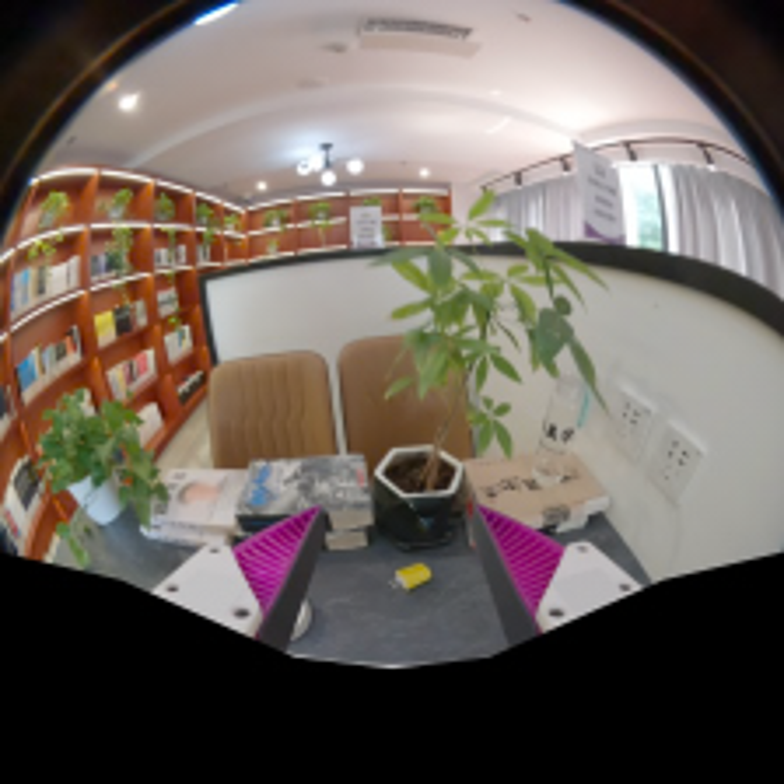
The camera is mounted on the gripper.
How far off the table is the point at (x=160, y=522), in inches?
It's 1.4 inches up.
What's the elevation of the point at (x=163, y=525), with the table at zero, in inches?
It's 1.2 inches up.
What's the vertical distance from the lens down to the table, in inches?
The camera is at 15.8 inches.
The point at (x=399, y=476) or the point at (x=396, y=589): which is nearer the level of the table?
The point at (x=396, y=589) is lower.
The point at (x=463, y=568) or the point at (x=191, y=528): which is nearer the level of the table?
The point at (x=463, y=568) is lower.
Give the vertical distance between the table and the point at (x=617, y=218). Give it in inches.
Its height is 19.6 inches.
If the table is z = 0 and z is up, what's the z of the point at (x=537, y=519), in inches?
It's 1.7 inches up.
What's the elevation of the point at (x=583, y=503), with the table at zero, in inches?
It's 1.8 inches up.
